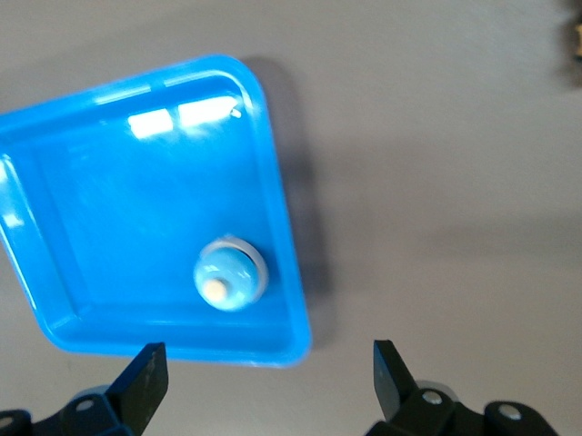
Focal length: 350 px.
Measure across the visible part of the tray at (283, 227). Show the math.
True size ≈ 26.8 cm
Edges: (116, 81), (170, 357)
Apparent size = √((170 − 116)² + (357 − 81)²) = 281 px
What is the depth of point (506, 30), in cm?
21.4
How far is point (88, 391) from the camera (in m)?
0.472
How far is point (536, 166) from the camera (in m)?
0.232
